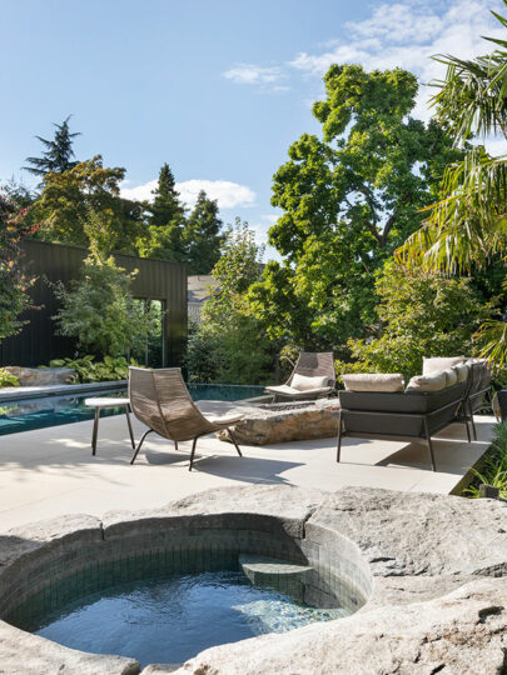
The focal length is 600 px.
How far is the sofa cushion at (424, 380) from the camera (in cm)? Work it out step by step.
Opposite edges: (406, 387), (447, 379)
Actual span ≈ 37.7 cm
Span in pixels = √((447 - 406)² + (387 - 379)²) = 42 px
Depth = focal length · actual span / span in pixels = 600 · 37.7 / 42 = 538.6 cm
